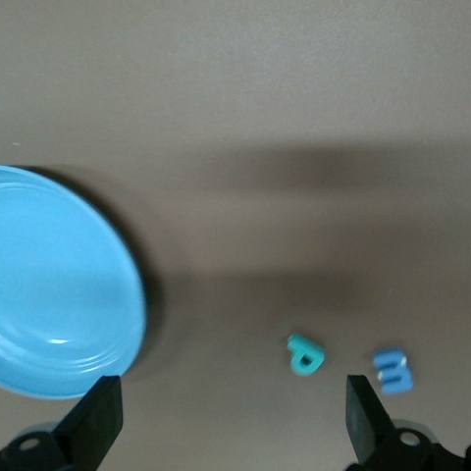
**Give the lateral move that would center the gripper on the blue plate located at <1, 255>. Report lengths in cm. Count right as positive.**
-19.7

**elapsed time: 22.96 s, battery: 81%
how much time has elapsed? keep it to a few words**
22.96 s

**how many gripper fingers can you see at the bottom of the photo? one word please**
two

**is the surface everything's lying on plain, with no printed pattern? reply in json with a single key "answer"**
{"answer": "yes"}

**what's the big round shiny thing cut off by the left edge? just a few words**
a light blue plate

